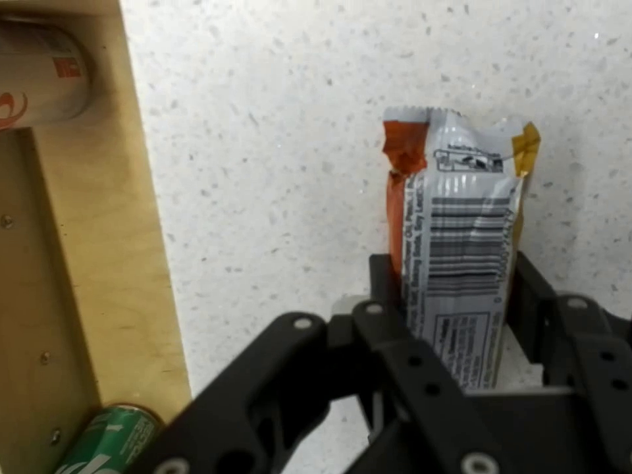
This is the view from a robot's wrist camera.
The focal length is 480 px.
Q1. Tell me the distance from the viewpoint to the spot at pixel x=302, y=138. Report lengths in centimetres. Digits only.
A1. 16

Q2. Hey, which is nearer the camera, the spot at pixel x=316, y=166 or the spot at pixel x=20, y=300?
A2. spot at pixel x=316, y=166

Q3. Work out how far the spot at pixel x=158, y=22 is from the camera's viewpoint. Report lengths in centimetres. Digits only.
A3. 15

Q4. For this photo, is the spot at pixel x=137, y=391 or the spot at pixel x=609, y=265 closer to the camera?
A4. spot at pixel x=609, y=265

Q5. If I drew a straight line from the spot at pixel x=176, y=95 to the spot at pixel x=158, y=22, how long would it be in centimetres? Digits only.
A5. 2

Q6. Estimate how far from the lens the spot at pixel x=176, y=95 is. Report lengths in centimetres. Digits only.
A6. 16

